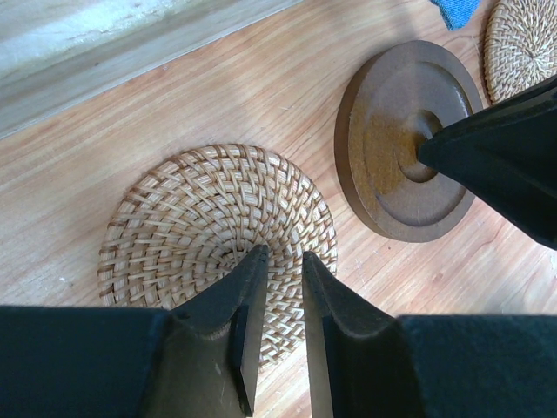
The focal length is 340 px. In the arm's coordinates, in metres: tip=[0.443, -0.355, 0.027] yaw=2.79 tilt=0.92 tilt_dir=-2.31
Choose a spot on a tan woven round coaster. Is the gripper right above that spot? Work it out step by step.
Tan woven round coaster: pixel (520, 37)
Where the gripper would land: (273, 251)
Error right in the image ≈ 0.177 m
Error up in the image ≈ 0.136 m
Image right, in the arm's axes = (cos(yaw), sin(yaw)) = (cos(2.79), sin(2.79)) = (-0.939, 0.344)
Image up, in the arm's axes = (-sin(yaw), cos(yaw)) = (-0.344, -0.939)
Move = error right × image right + error up × image up = 0.177 × (-0.939, 0.344) + 0.136 × (-0.344, -0.939) = (-0.213, -0.067) m
New position = tip + move = (0.443, -0.355) + (-0.213, -0.067) = (0.230, -0.422) m
Distance to move = √((-0.213)² + (-0.067)²) = 0.223 m
Lined up (within 0.02 m)? 0.223 ≥ 0.02, so no
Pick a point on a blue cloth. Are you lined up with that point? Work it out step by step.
Blue cloth: pixel (457, 12)
Where the gripper would land: (273, 251)
Error right in the image ≈ 0.022 m
Error up in the image ≈ 0.078 m
Image right, in the arm's axes = (cos(yaw), sin(yaw)) = (cos(2.79), sin(2.79)) = (-0.939, 0.344)
Image up, in the arm's axes = (-sin(yaw), cos(yaw)) = (-0.344, -0.939)
Move = error right × image right + error up × image up = 0.022 × (-0.939, 0.344) + 0.078 × (-0.344, -0.939) = (-0.047, -0.066) m
New position = tip + move = (0.443, -0.355) + (-0.047, -0.066) = (0.396, -0.421) m
Distance to move = √((-0.047)² + (-0.066)²) = 0.081 m
Lined up (within 0.02 m)? 0.081 ≥ 0.02, so no
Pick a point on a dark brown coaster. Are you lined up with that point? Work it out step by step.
Dark brown coaster: pixel (412, 91)
Where the gripper would land: (273, 251)
Error right in the image ≈ 0.078 m
Error up in the image ≈ 0.084 m
Image right, in the arm's axes = (cos(yaw), sin(yaw)) = (cos(2.79), sin(2.79)) = (-0.939, 0.344)
Image up, in the arm's axes = (-sin(yaw), cos(yaw)) = (-0.344, -0.939)
Move = error right × image right + error up × image up = 0.078 × (-0.939, 0.344) + 0.084 × (-0.344, -0.939) = (-0.102, -0.052) m
New position = tip + move = (0.443, -0.355) + (-0.102, -0.052) = (0.341, -0.407) m
Distance to move = √((-0.102)² + (-0.052)²) = 0.114 m
Lined up (within 0.02 m)? 0.114 ≥ 0.02, so no
